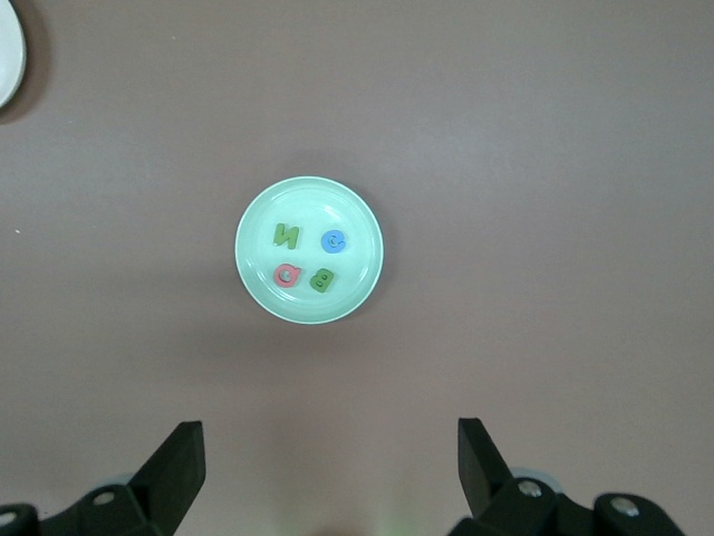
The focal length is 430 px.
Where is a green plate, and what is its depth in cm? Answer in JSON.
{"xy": [308, 237], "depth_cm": 59.6}
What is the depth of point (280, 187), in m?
0.570
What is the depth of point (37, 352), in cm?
64.3
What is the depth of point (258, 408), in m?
0.641
